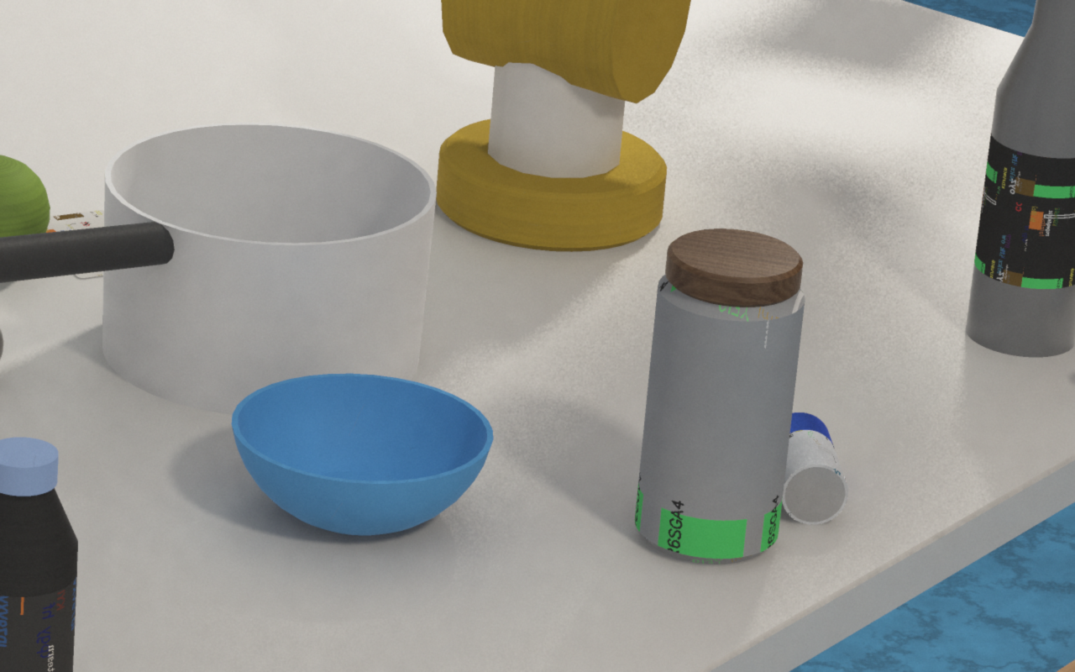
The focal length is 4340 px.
1. What depth would a depth sensor at the camera report for the bowl near <360, 449>?
Approx. 213 cm
2. Can you tell me which is farther away, the spot at pixel <824, 251> or the jar near <720, 396>?
The spot at pixel <824, 251>
3. Camera-to-spot at pixel <22, 189> range?
Approx. 231 cm
4. Depth estimate for the spot at pixel <804, 328>, please.
Approx. 235 cm
